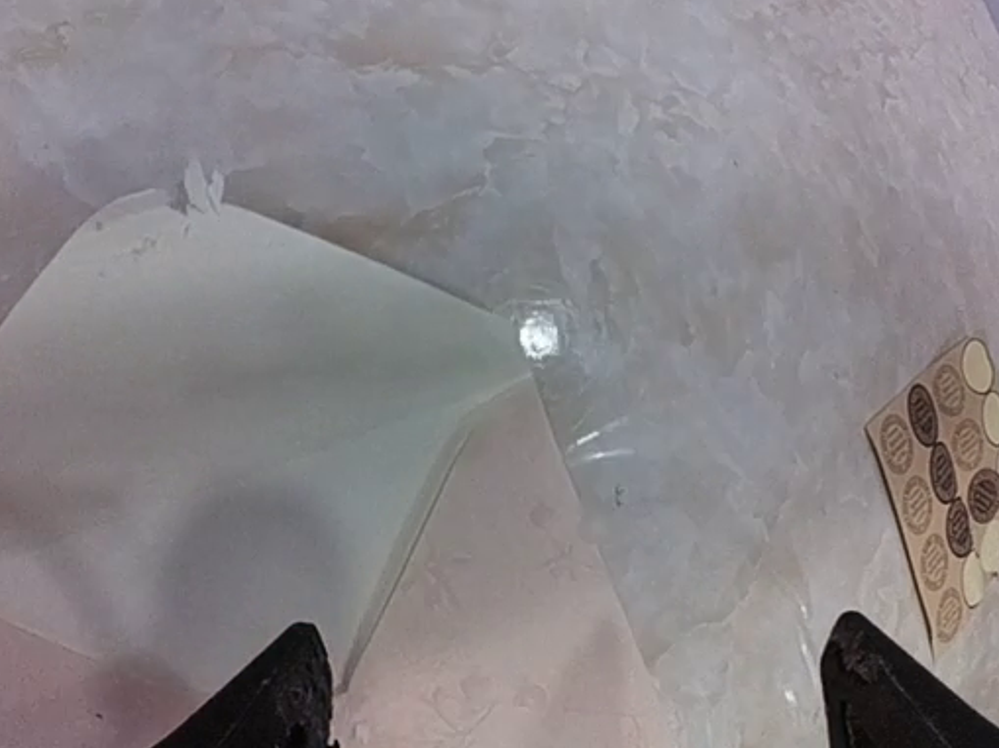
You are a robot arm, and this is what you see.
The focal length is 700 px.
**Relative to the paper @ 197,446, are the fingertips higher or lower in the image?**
lower

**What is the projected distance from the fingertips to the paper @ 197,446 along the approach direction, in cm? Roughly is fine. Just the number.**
4

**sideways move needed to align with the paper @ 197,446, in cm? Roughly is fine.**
left by 8

